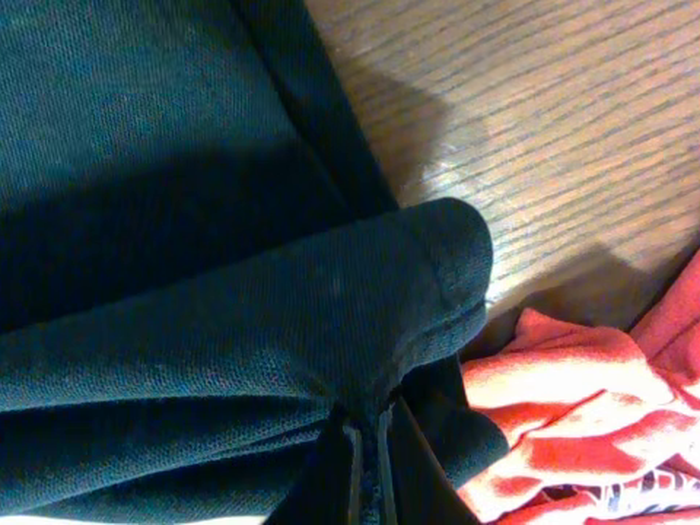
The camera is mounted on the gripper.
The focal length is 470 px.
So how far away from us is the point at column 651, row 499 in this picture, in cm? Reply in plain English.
The point at column 651, row 499 has a depth from the camera of 19.1 centimetres.
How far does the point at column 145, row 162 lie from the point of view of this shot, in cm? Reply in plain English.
Relative to the camera, the point at column 145, row 162 sits at a depth of 12.4 centimetres.
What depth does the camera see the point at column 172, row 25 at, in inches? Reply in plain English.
The point at column 172, row 25 has a depth from the camera of 4.3 inches.
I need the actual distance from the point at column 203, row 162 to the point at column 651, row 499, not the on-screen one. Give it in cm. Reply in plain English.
The segment joining the point at column 203, row 162 and the point at column 651, row 499 has a length of 21.6 centimetres.
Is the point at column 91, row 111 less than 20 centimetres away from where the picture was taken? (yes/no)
yes
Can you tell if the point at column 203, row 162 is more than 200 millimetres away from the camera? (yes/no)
no
